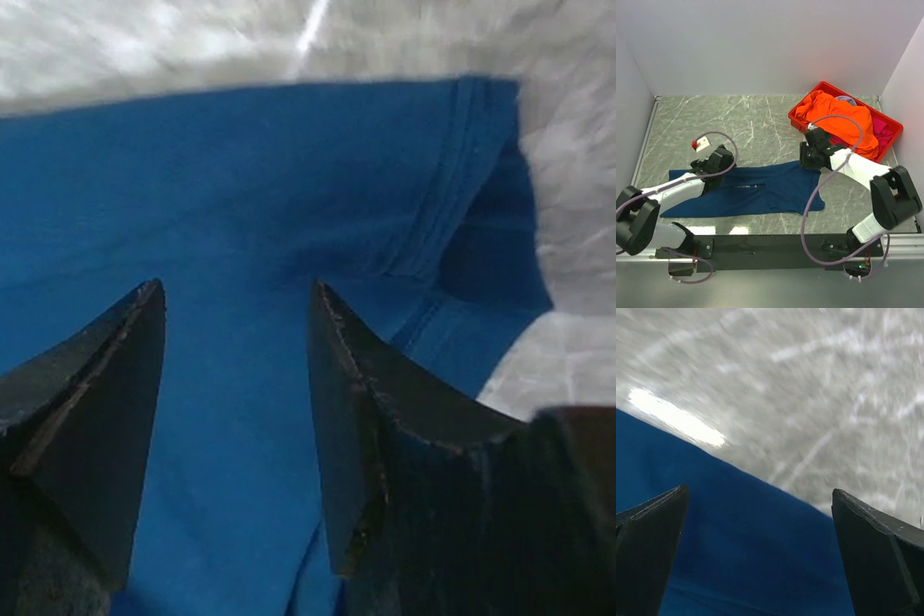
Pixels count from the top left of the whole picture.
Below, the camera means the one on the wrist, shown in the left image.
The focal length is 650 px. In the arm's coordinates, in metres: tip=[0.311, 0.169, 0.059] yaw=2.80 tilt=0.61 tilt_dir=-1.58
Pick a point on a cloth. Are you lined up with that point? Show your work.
Cloth: at (45, 205)
Where the gripper would land if lowered vertically: (274, 234)
Offset right in the image: about -0.071 m
Offset up in the image: about 0.006 m
Image right, in the arm's axes = (cos(yaw), sin(yaw)) = (cos(2.80), sin(2.80)) = (-0.942, 0.335)
Image up, in the arm's axes = (-sin(yaw), cos(yaw)) = (-0.335, -0.942)
Move = offset right * image right + offset up * image up = -0.071 * (-0.942, 0.335) + 0.006 * (-0.335, -0.942) = (0.065, -0.029) m
Target = tip + move = (0.311, 0.169) + (0.065, -0.029) = (0.376, 0.140) m
Distance to move = sqrt(0.065^2 + (-0.029)^2) = 0.071 m
Lined up (within 0.02 m)? 0.071 >= 0.02, so no
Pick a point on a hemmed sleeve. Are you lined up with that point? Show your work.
Hemmed sleeve: at (466, 180)
Where the gripper would land if lowered vertically: (274, 234)
Offset right in the image: about 0.053 m
Offset up in the image: about 0.020 m
Image right, in the arm's axes = (cos(yaw), sin(yaw)) = (cos(2.80), sin(2.80)) = (-0.942, 0.335)
Image up, in the arm's axes = (-sin(yaw), cos(yaw)) = (-0.335, -0.942)
Move = offset right * image right + offset up * image up = 0.053 * (-0.942, 0.335) + 0.020 * (-0.335, -0.942) = (-0.057, -0.001) m
Target = tip + move = (0.311, 0.169) + (-0.057, -0.001) = (0.254, 0.168) m
Distance to move = sqrt((-0.057)^2 + (-0.001)^2) = 0.057 m
Lined up (within 0.02 m)? 0.057 >= 0.02, so no
